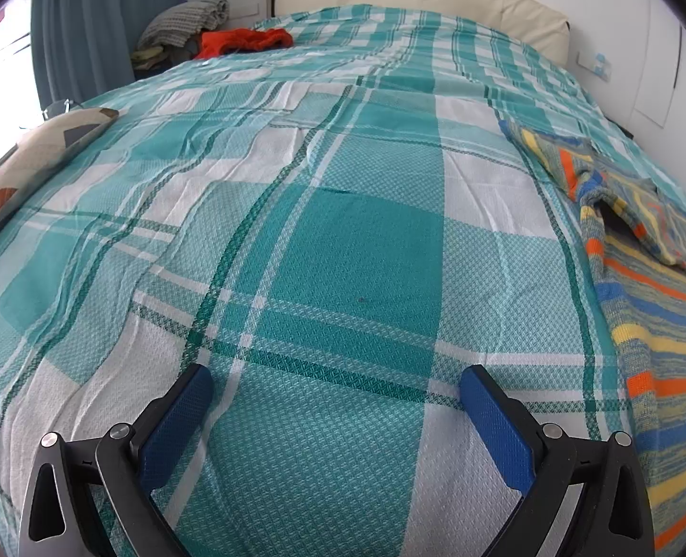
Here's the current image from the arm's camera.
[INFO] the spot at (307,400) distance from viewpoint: 8.1 cm
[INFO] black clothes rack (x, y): Black clothes rack not found
